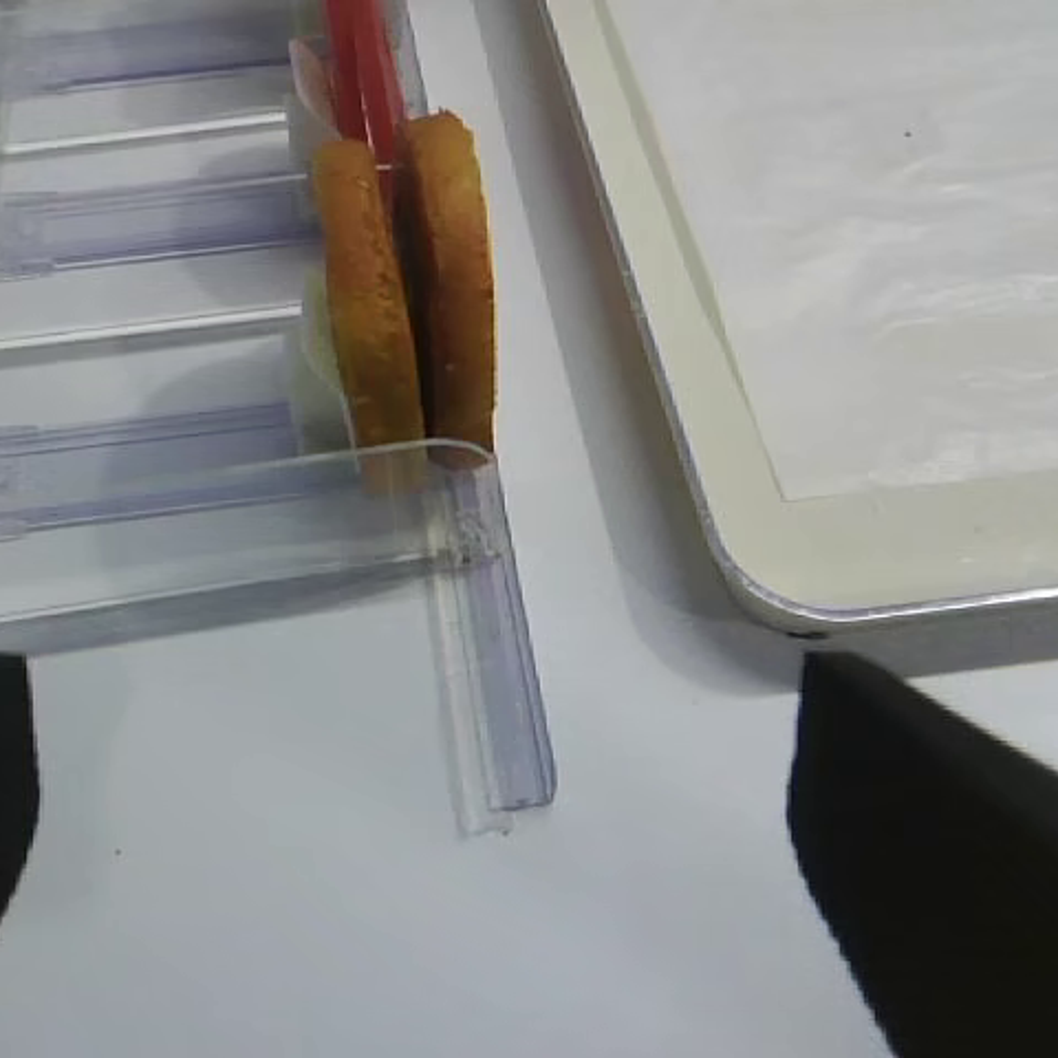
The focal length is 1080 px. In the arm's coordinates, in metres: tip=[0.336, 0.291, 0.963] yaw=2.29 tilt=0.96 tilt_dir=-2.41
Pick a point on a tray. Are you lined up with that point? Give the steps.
Tray: at (862, 560)
Spot straight below the gripper: (426, 976)
Error right in the picture ≈ 0.127 m
Error up in the picture ≈ 0.108 m
Picture right, in the arm's axes = (cos(yaw), sin(yaw)) = (cos(2.29), sin(2.29)) = (-0.659, 0.752)
Picture up, in the arm's axes = (-sin(yaw), cos(yaw)) = (-0.752, -0.659)
Move = error right · picture right + error up · picture up = 0.127 · (-0.659, 0.752) + 0.108 · (-0.752, -0.659) = (-0.165, 0.024) m
Goal = tip + move = (0.336, 0.291) + (-0.165, 0.024) = (0.171, 0.315) m
Distance to move = √((-0.165)² + 0.024²) = 0.167 m
Lined up (within 0.02 m)? 0.167 ≥ 0.02, so no
